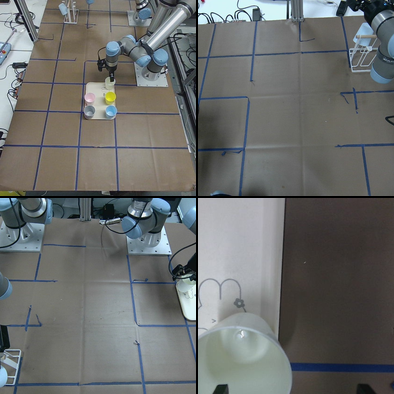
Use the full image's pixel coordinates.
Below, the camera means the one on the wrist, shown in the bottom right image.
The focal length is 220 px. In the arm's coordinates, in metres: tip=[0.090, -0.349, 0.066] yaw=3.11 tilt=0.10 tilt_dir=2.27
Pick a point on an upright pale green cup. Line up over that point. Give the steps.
Upright pale green cup: at (235, 381)
Going straight down, the gripper lands at: (285, 350)
Offset right in the image ≈ -0.050 m
Offset up in the image ≈ -0.013 m
Image right, in the arm's axes = (cos(yaw), sin(yaw)) = (cos(3.11), sin(3.11)) = (-1.000, 0.032)
Image up, in the arm's axes = (-sin(yaw), cos(yaw)) = (-0.032, -1.000)
Move = offset right × image right + offset up × image up = -0.050 × (-1.000, 0.032) + (-0.013) × (-0.032, -1.000) = (0.050, 0.011) m
New position = tip + move = (0.090, -0.349) + (0.050, 0.011) = (0.140, -0.338) m
Length of the move = √(0.050² + 0.011²) = 0.051 m
Already lined up (within 0.02 m)? 0.051 ≥ 0.02, so no
